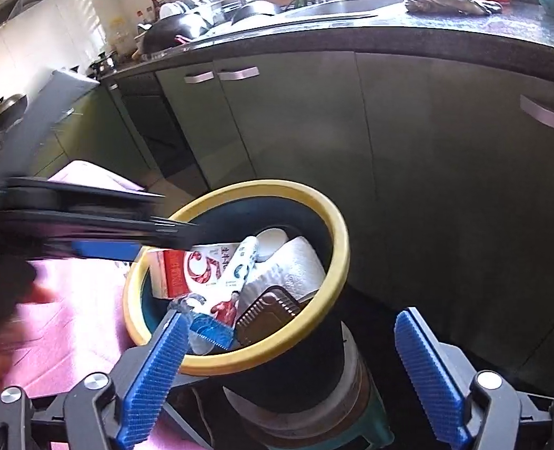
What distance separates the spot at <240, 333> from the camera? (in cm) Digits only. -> 28.2
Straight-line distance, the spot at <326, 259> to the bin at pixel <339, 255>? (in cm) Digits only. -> 6.0
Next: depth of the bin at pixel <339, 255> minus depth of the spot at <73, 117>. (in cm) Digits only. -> -122.3
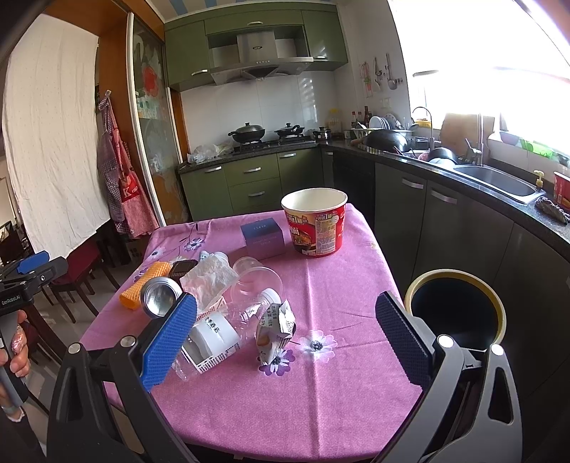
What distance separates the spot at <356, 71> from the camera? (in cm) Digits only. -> 157.0
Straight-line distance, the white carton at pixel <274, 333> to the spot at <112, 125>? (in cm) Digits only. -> 152.9
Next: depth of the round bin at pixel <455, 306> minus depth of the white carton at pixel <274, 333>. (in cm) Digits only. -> 13.2
